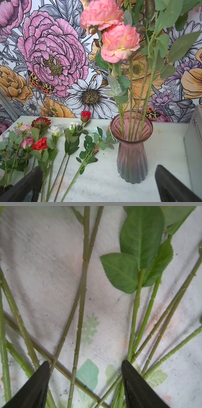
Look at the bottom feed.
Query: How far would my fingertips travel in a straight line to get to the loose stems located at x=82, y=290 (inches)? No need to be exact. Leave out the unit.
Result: 3
